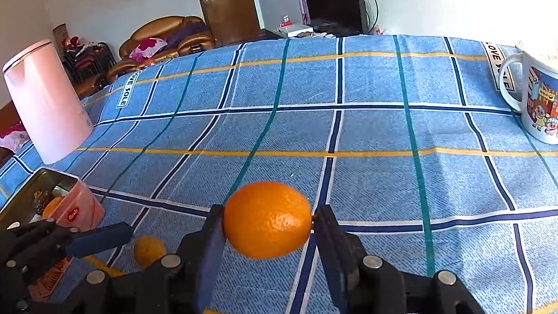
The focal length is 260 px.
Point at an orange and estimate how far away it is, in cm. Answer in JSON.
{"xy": [266, 216], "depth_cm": 10.1}
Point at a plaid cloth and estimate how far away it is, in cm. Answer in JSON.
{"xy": [400, 132], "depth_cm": 23.3}
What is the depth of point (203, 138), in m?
0.304
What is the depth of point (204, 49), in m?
3.116
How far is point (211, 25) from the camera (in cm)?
396.6
